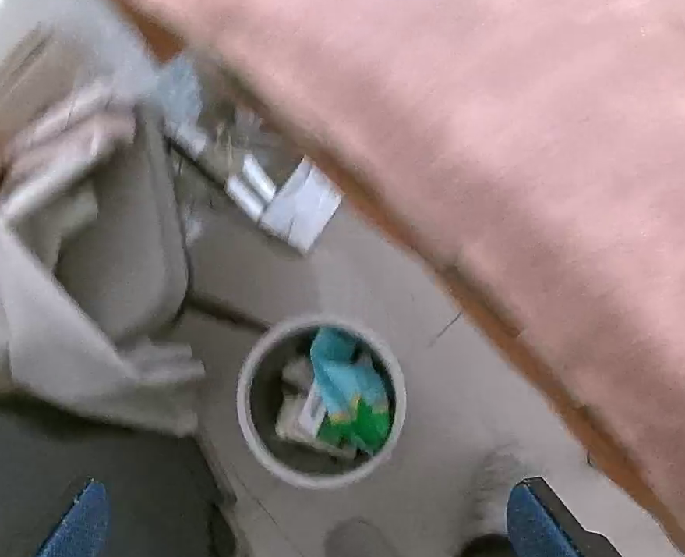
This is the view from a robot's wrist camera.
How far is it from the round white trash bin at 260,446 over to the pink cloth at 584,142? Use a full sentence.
The straight-line distance between the round white trash bin at 260,446 and the pink cloth at 584,142 is 0.616 metres.
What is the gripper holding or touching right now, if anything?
Nothing visible
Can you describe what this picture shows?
A blurry view looks down at a round bin with blue and green wrappers in it, standing on a pale floor between a pink-covered surface with a brown edge and a chair-like object draped with light cloth.
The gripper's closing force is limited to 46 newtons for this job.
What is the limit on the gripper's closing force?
46 newtons
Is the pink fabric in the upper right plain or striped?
Plain
